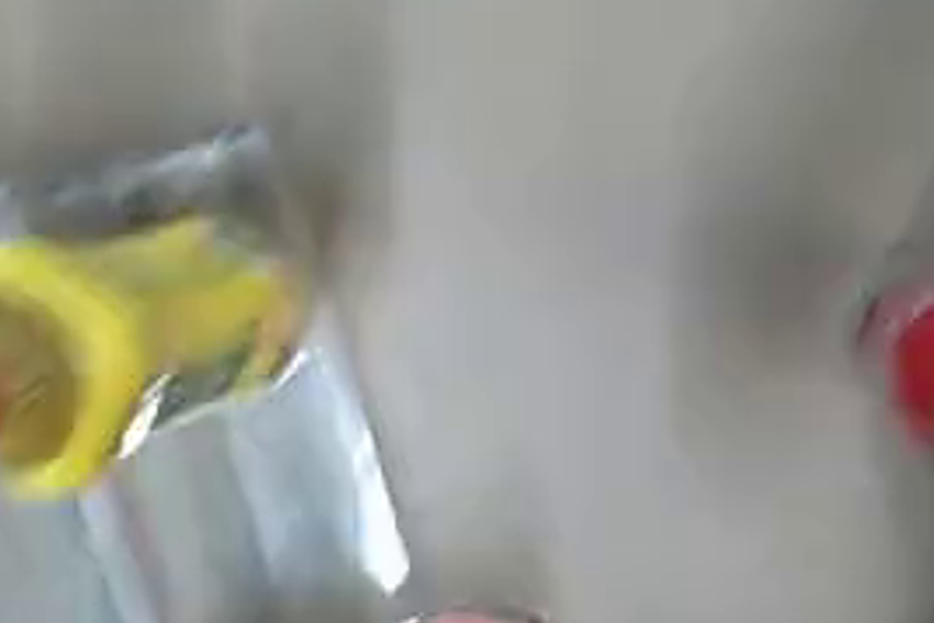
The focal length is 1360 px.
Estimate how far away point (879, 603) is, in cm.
51.8
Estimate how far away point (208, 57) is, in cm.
51.7
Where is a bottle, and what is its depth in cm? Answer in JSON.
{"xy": [54, 355], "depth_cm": 33.8}
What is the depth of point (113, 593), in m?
0.565
